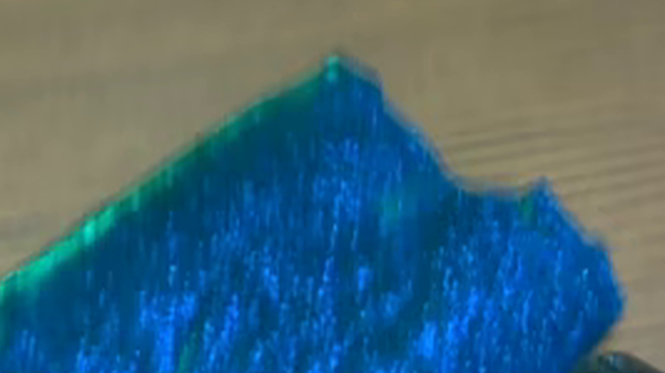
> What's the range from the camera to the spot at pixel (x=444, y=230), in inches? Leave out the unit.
14.7
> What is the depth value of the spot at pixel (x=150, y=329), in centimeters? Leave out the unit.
34.3
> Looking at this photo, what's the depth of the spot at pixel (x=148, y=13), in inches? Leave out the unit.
19.0
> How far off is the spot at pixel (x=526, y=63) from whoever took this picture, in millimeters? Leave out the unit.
469
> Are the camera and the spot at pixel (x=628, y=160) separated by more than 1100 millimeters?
No
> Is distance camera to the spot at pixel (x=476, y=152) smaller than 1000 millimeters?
Yes
